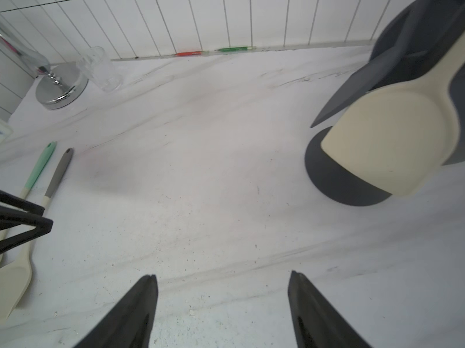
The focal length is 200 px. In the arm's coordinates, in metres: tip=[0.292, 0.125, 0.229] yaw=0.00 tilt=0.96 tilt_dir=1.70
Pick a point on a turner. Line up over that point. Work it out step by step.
Turner: at (394, 135)
Spot straight below the gripper: (248, 285)
Gap right in the image: about 0.150 m
Gap up in the image: about 0.115 m
Image right, in the arm's axes = (cos(yaw), sin(yaw)) = (cos(0.00), sin(0.00)) = (1.000, 0.000)
Image up, in the arm's axes = (-sin(yaw), cos(yaw)) = (0.000, 1.000)
Move = gap right * image right + gap up * image up = 0.150 * (1.000, 0.000) + 0.115 * (0.000, 1.000) = (0.150, 0.115) m
Goal = tip + move = (0.292, 0.125) + (0.150, 0.115) = (0.442, 0.240) m
Distance to move = sqrt(0.150^2 + 0.115^2) = 0.189 m
Lined up already (within 0.02 m)? 0.189 >= 0.02, so no
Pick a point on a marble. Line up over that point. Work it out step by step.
Marble: at (187, 198)
Spot straight below the gripper: (248, 285)
Gap right in the image: about -0.102 m
Gap up in the image: about 0.129 m
Image right, in the arm's axes = (cos(yaw), sin(yaw)) = (cos(0.00), sin(0.00)) = (1.000, 0.000)
Image up, in the arm's axes = (-sin(yaw), cos(yaw)) = (0.000, 1.000)
Move = gap right * image right + gap up * image up = -0.102 * (1.000, 0.000) + 0.129 * (0.000, 1.000) = (-0.102, 0.129) m
Goal = tip + move = (0.292, 0.125) + (-0.102, 0.129) = (0.190, 0.254) m
Distance to move = sqrt((-0.102)^2 + 0.129^2) = 0.164 m
Lined up already (within 0.02 m)? 0.164 >= 0.02, so no
